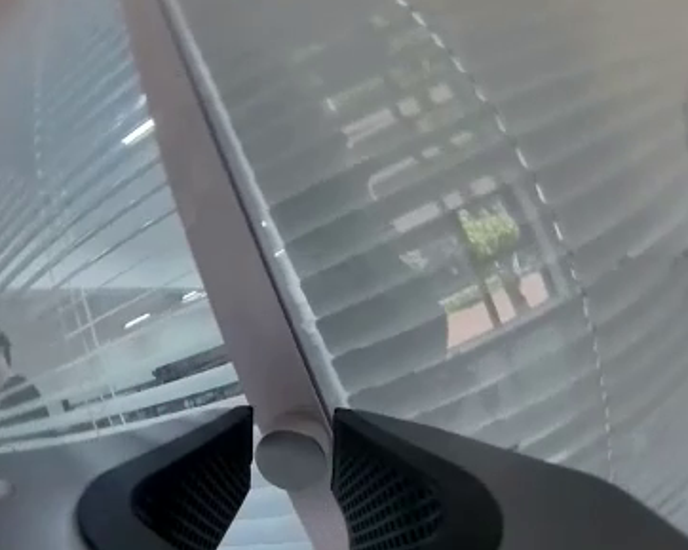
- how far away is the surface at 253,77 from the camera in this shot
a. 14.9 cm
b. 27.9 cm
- a.
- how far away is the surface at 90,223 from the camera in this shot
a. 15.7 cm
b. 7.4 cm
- a.
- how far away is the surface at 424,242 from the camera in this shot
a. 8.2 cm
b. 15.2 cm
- b.
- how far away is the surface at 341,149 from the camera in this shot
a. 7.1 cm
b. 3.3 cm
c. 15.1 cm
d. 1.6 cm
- c.
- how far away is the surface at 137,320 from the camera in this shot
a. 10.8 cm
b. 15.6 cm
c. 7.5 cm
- b.
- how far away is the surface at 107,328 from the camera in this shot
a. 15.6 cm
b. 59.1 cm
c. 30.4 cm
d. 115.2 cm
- a.
